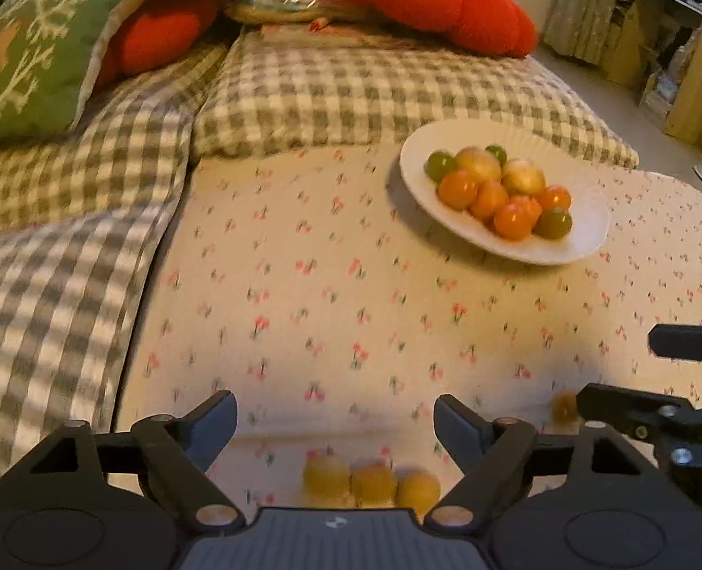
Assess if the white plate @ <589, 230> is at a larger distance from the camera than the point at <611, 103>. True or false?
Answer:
false
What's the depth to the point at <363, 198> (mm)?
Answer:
roughly 385 mm
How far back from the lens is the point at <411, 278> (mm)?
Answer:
roughly 327 mm
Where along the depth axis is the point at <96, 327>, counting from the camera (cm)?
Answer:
roughly 24.3 cm
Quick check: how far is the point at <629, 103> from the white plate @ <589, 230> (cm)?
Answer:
roughly 207.7 cm
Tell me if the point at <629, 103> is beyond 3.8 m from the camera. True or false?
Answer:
false
